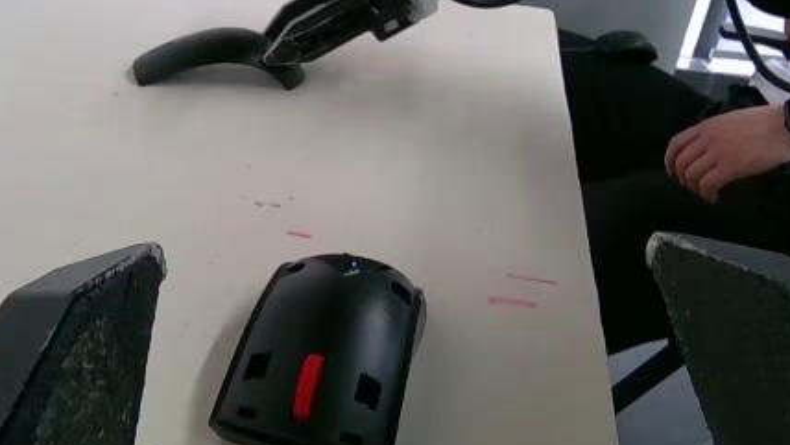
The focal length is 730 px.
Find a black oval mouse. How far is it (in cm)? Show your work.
Location: (312, 392)
Opposite edges: (242, 337), (404, 378)
Apparent size = √((404 − 242)² + (378 − 337)²) = 167 px
True size ≈ 5.5 cm
Distance = focal length × true size / apparent size = 730 × 5.5 / 167 = 24.0 cm
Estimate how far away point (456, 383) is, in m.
0.259
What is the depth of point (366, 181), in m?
0.382
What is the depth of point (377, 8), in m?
0.461
